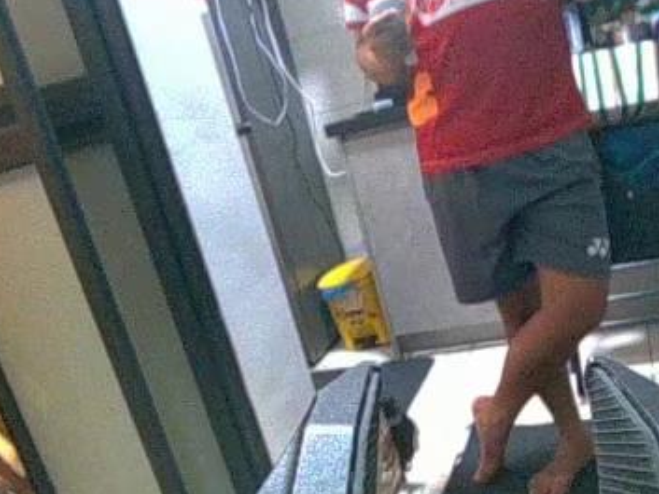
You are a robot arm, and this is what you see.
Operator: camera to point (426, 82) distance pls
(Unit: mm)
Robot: 1412 millimeters.
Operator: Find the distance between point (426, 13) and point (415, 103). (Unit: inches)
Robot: 6.7 inches.
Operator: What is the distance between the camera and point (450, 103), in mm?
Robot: 1384 millimeters.
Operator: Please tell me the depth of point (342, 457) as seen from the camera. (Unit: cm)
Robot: 8.3 centimeters.
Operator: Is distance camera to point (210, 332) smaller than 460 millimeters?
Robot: Nope.
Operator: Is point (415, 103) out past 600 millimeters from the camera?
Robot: Yep.
